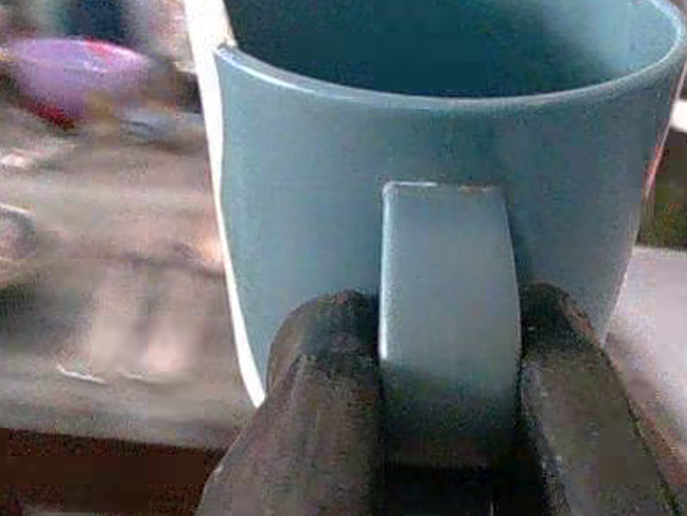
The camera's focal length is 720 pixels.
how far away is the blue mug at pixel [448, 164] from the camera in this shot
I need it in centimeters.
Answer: 8.3 centimeters
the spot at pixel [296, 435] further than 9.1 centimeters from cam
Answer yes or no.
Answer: no
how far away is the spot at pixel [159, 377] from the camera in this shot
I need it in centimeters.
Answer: 34.0 centimeters
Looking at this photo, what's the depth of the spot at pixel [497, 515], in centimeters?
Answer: 7.8 centimeters
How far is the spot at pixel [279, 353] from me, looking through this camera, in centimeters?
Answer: 8.2 centimeters
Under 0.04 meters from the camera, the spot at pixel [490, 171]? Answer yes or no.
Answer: no
